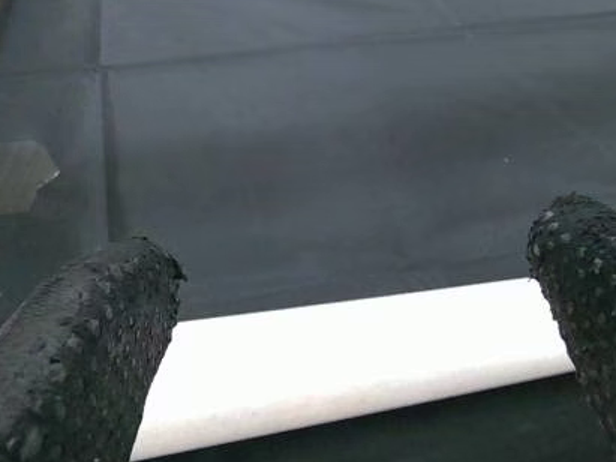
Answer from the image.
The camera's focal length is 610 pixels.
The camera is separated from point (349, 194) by 0.291 meters.
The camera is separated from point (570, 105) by 0.353 meters.
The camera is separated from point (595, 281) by 0.081 meters.
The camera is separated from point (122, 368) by 0.077 meters.
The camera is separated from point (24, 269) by 0.256 meters.
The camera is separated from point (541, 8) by 0.452 meters.
